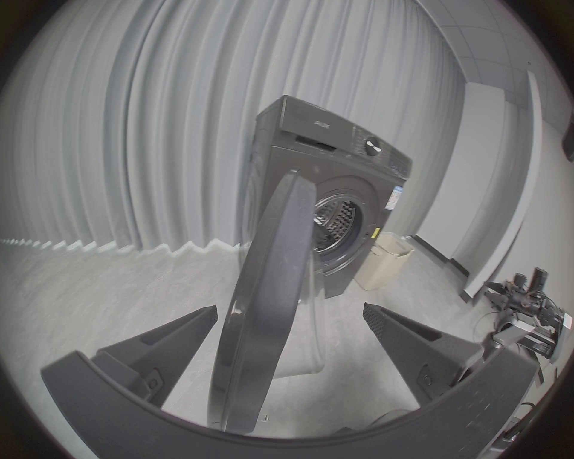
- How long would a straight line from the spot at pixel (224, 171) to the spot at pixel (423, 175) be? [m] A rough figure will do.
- 2.12 m
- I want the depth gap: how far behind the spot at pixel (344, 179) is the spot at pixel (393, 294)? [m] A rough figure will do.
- 0.54 m
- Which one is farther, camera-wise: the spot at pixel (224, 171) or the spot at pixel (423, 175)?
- the spot at pixel (423, 175)
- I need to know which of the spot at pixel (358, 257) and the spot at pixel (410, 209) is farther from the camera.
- the spot at pixel (410, 209)
